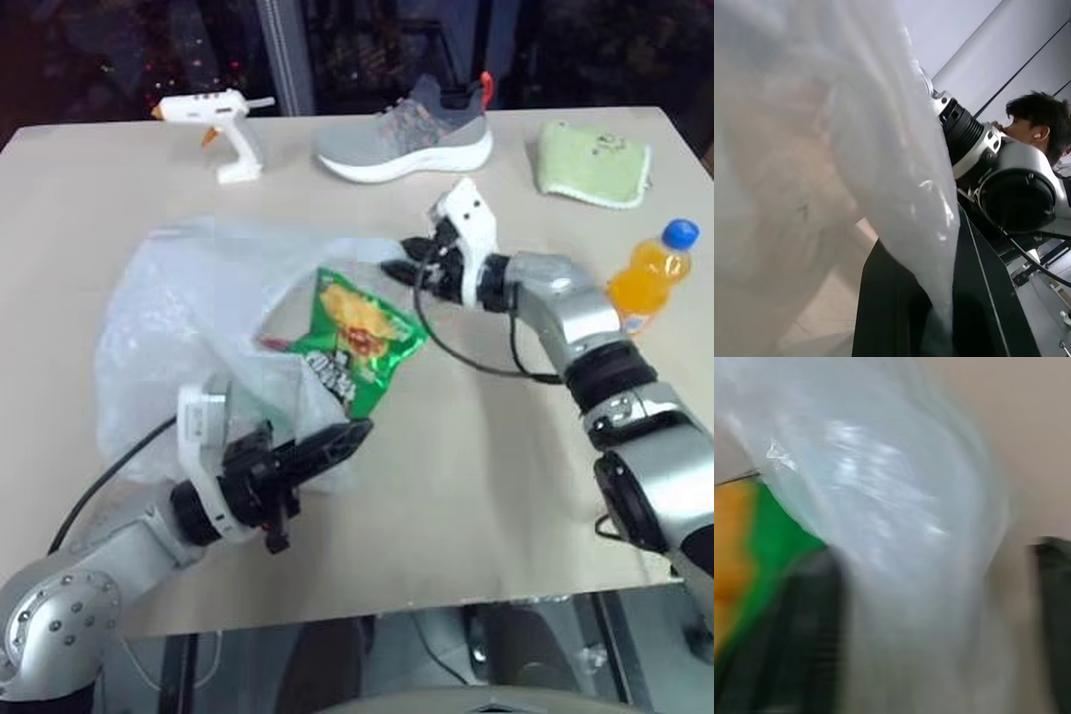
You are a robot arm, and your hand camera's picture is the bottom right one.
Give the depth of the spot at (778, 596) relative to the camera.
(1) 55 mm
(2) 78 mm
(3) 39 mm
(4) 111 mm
(2)
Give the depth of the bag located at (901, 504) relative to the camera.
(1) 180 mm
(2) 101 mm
(2)
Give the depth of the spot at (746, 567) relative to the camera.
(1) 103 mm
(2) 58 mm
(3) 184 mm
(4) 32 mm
(1)
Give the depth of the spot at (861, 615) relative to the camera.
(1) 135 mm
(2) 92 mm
(2)
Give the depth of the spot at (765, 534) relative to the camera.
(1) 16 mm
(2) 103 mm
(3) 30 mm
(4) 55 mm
(2)
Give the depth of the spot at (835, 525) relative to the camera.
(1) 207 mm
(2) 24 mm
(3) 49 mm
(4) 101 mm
(4)
